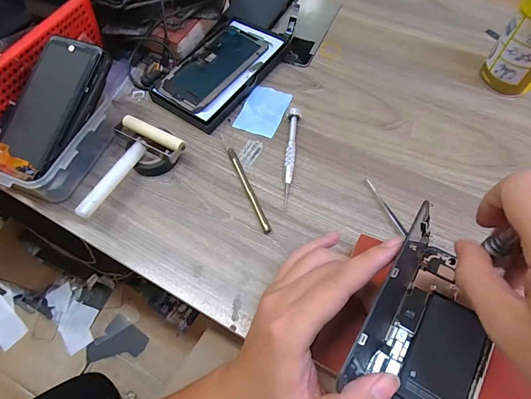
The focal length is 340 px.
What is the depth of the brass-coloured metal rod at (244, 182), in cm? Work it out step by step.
Edge pixels: (221, 135), (267, 234)
Actual size across the view ≈ 12.1 cm
Size in the image = sqrt((267 - 221)^2 + (234 - 135)^2) = 109 px
Distance = focal length * actual size / size in the image = 340 * 12.1 / 109 = 37.7 cm
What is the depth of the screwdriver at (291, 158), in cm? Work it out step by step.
Edge pixels: (291, 107), (286, 209)
Actual size across the view ≈ 11.7 cm
Size in the image = sqrt((291 - 286)^2 + (209 - 107)^2) = 102 px
Distance = focal length * actual size / size in the image = 340 * 11.7 / 102 = 39.0 cm
